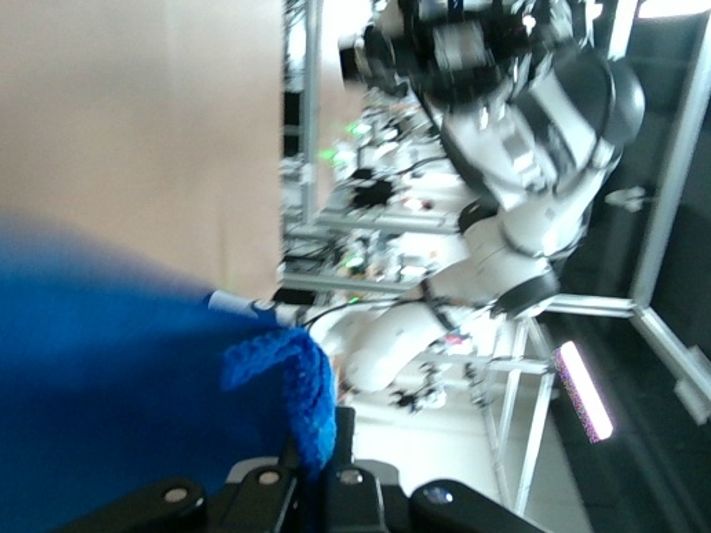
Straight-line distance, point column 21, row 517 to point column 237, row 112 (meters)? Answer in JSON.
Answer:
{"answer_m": 1.078}
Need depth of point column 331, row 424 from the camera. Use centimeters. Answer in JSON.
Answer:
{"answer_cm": 14.0}
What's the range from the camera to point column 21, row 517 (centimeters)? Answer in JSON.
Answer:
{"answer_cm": 20.0}
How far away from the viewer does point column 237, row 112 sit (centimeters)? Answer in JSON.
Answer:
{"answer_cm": 117.6}
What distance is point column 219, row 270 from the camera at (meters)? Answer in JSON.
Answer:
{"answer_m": 1.143}
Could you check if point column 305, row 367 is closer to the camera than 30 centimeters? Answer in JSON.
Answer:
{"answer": true}
